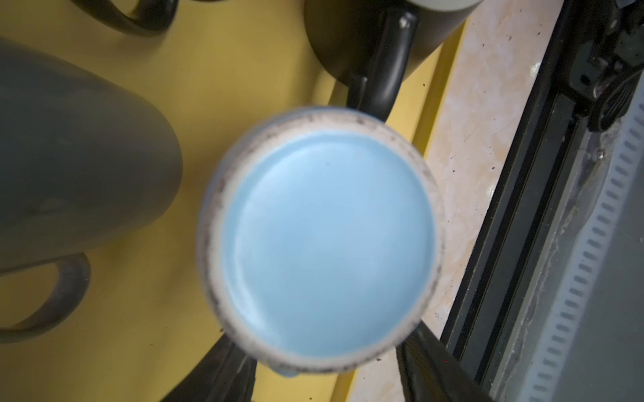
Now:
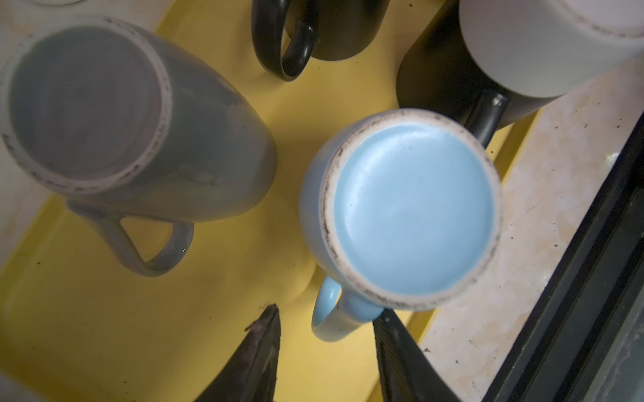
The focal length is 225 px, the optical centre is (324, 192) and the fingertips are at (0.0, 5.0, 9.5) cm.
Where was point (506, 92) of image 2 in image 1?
[415, 9]
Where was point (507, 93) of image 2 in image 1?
[415, 9]
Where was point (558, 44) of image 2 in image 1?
out of view
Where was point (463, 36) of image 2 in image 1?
out of view
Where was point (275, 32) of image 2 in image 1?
out of view
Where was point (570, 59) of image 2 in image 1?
out of view
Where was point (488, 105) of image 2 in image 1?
[395, 28]
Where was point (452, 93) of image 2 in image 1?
[357, 22]
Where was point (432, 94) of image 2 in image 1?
[337, 22]
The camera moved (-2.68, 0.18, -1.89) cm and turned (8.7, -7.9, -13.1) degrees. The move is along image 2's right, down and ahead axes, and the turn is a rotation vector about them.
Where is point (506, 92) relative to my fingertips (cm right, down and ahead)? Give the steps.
Match in image 1: (415, 9)
Lens distortion: small, but non-square pixels can throw off triangulation
Depth by eye ≈ 10.6 cm
Right of the camera ≈ 8.6 cm
Down from the camera ≈ -4.4 cm
From the fingertips = (right, down, depth) − fingertips = (8.6, -4.4, 10.6) − (0.0, 5.0, 9.5) = (8.6, -9.4, 1.1) cm
If I closed now, would that point be between the fingertips? no
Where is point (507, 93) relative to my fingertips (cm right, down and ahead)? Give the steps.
Match in image 1: (415, 9)
Lens distortion: small
With the camera's turn undone = (415, 9) rotated by (-8.7, 7.9, 13.1) degrees = (478, 76)
Disparity in x = 478 − 507 = -29 px
Pixels from centre = 478 − 324 = 154 px
Depth = (focal length × move right − pixels from centre × move ahead) ÷ disparity = (225 × (-2.68) − 154 × (-1.89)) ÷ (-29) = (-603 − (-291.06)) ÷ (-29) = -311.94 ÷ (-29) = 10.8 cm
Right of the camera ≈ 8.8 cm
Down from the camera ≈ -4.5 cm
From the fingertips = (right, down, depth) − fingertips = (8.8, -4.5, 10.8) − (0.0, 5.0, 9.5) = (8.8, -9.5, 1.3) cm
If I closed now, would that point be between the fingertips? no
